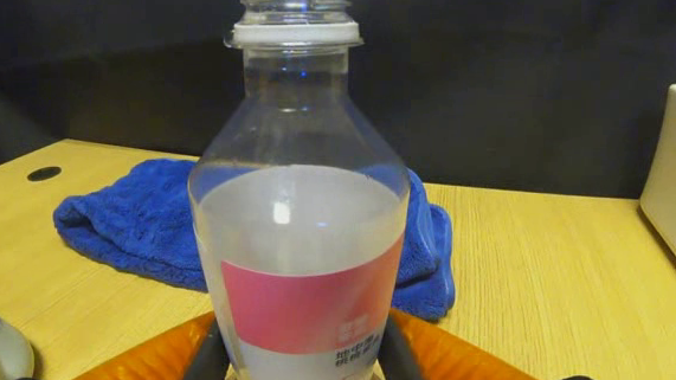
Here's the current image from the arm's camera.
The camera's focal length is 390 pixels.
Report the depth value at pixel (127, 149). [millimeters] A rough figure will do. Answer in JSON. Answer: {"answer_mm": 534}
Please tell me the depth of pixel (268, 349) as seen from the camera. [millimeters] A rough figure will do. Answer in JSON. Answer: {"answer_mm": 96}
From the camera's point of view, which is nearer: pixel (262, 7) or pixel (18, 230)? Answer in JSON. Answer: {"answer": "pixel (262, 7)"}
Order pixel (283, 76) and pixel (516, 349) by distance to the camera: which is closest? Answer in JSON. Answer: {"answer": "pixel (283, 76)"}
